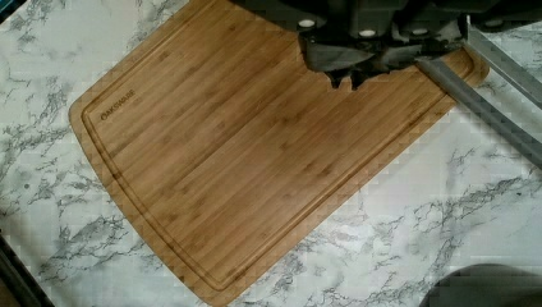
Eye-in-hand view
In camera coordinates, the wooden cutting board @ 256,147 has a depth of 441 millimeters.
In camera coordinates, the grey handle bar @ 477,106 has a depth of 405 millimeters.
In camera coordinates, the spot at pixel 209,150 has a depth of 448 millimeters.
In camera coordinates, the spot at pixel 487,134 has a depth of 429 millimeters.
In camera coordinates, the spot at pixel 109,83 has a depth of 480 millimeters.
